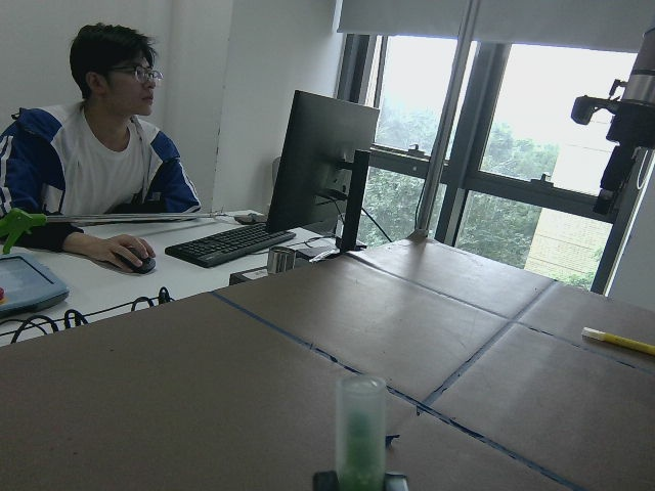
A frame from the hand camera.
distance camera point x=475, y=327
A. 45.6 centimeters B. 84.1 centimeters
B
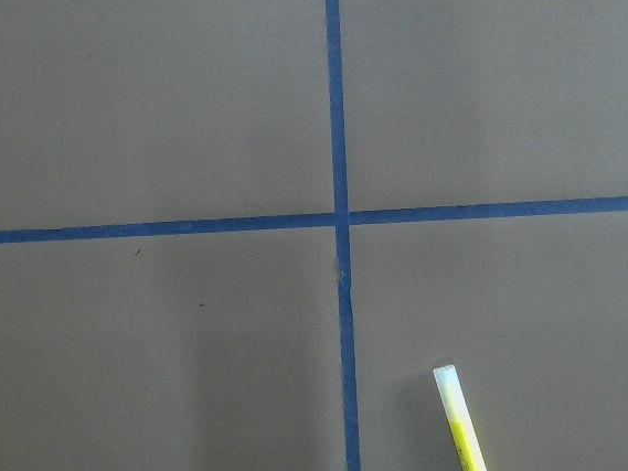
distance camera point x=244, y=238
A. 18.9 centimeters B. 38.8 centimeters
B
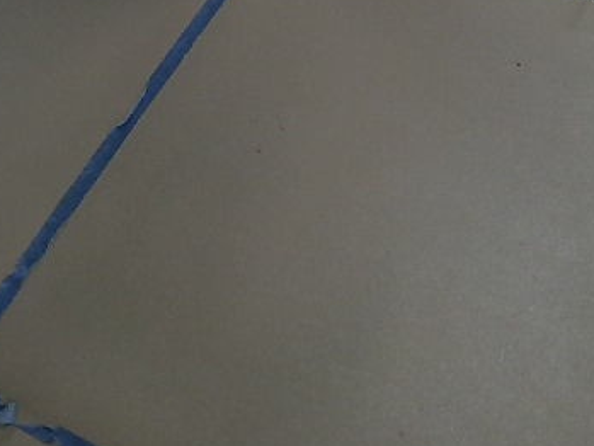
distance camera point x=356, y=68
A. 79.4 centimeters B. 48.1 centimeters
B
